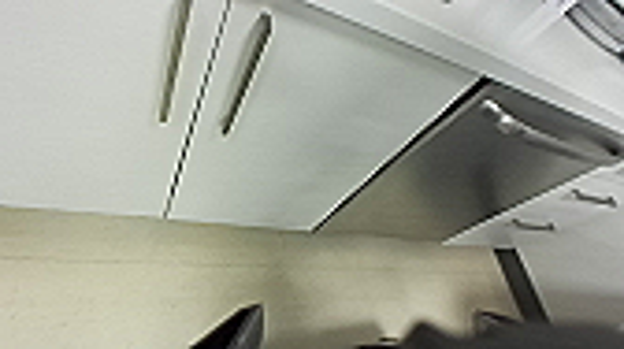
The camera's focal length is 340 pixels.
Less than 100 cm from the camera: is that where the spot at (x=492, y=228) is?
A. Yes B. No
B

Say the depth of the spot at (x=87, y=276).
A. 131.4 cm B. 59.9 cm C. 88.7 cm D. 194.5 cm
C

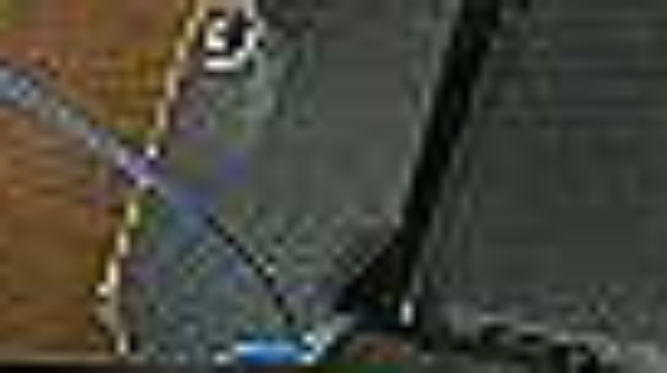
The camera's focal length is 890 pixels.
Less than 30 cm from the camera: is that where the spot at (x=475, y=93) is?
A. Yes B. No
B

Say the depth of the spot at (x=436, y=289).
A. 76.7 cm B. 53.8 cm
B

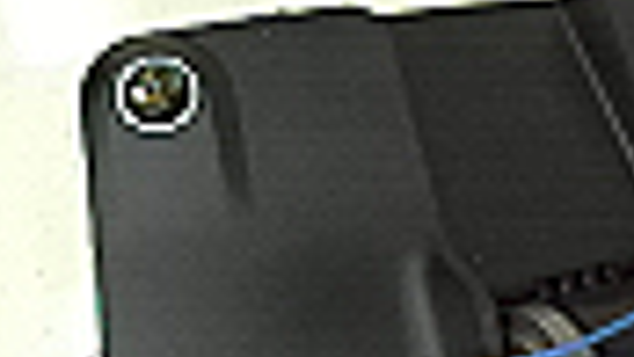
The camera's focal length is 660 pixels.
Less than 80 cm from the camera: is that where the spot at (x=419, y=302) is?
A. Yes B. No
A

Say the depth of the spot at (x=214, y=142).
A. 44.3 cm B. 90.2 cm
A

